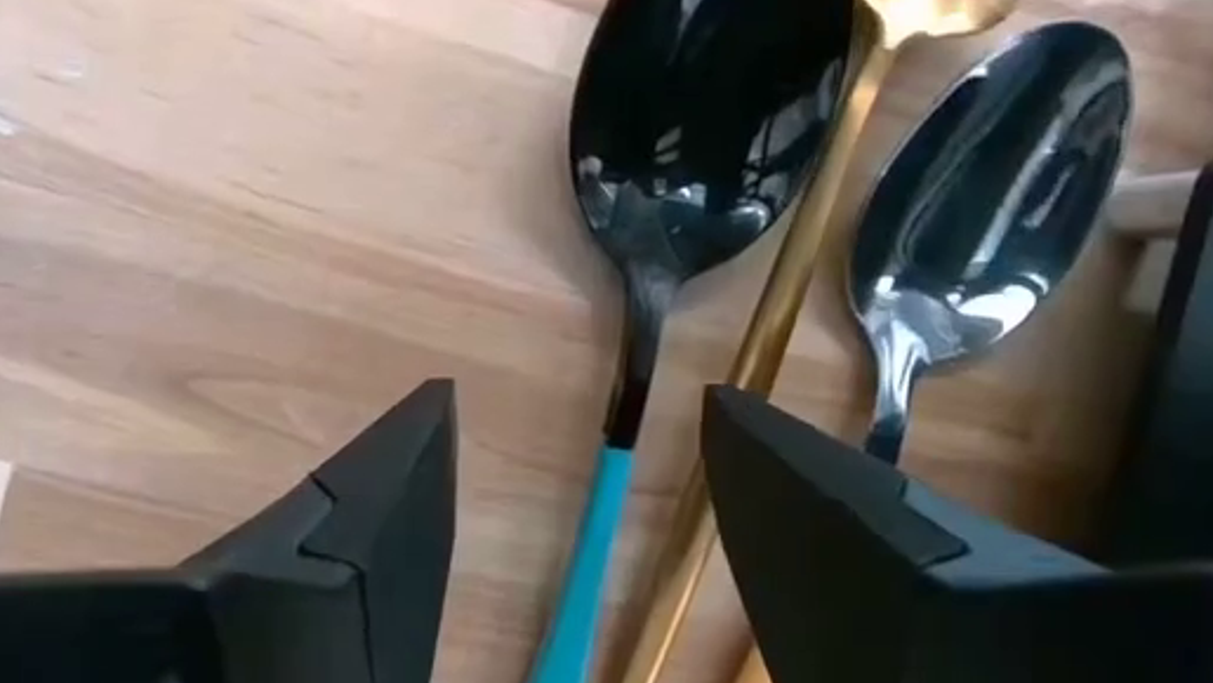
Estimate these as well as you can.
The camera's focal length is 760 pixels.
Horizontally in the camera view, the space between the silver spoon located at x=985, y=163 and the black spoon located at x=714, y=69 lies on which side of the silver spoon located at x=985, y=163, right or left?
Left
To stop the silver spoon located at x=985, y=163 from being pushed sideways into the black spoon located at x=714, y=69, which side of the silver spoon located at x=985, y=163 should a stopper go on, left or right, as the camera sees it?
Left
